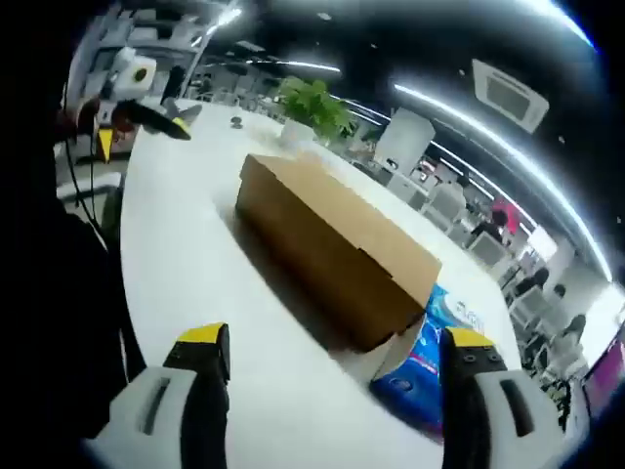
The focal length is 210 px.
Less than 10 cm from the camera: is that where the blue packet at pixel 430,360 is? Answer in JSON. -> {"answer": false}
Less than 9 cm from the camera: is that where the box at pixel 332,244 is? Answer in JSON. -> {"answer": false}
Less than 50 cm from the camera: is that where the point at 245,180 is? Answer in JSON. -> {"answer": true}
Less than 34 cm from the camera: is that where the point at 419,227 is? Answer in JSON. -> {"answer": false}
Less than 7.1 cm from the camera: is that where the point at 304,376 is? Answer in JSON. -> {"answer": false}
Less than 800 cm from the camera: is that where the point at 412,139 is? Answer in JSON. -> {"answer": true}
